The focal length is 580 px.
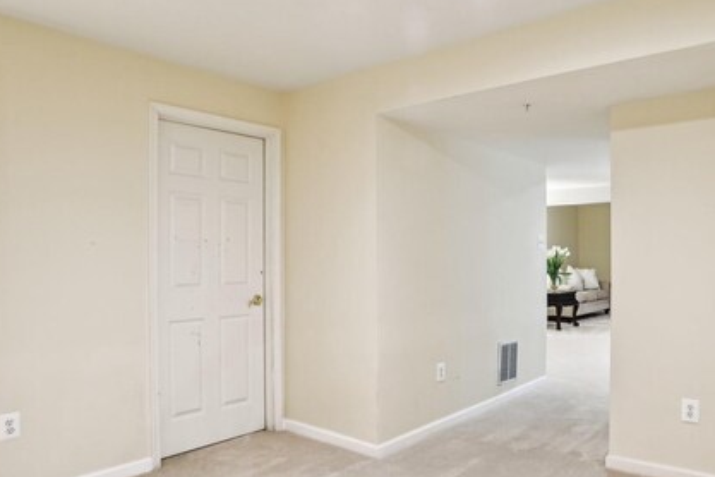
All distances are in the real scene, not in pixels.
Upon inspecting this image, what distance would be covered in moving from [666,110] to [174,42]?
2.55 meters

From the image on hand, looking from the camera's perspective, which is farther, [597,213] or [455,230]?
[597,213]

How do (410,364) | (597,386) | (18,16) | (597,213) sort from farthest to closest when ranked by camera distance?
(597,213) → (597,386) → (410,364) → (18,16)

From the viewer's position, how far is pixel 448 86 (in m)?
3.01

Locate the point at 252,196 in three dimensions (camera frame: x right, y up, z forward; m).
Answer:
(-0.66, 0.26, 3.86)

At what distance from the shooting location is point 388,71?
3.32m

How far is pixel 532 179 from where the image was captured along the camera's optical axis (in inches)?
192

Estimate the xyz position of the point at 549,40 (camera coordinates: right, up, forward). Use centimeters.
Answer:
(88, 90, 260)

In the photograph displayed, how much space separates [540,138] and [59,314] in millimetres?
3069

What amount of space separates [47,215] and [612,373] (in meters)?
3.01

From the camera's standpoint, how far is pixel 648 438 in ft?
9.48

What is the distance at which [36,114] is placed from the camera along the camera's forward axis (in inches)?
116

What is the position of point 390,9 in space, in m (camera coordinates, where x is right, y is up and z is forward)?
(0.15, 1.01, 2.60)

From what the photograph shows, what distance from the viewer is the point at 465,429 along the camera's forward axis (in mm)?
3757

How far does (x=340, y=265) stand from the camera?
11.8 feet

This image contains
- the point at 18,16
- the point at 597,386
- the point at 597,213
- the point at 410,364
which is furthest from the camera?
the point at 597,213

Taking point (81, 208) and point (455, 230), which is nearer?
point (81, 208)

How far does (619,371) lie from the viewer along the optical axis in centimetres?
302

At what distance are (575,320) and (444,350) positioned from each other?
5734 mm

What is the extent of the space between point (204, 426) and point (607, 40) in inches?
120

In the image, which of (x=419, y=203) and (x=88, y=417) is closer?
(x=88, y=417)

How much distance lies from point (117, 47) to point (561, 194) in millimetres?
6321

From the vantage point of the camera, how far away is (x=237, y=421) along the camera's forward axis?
3750 mm
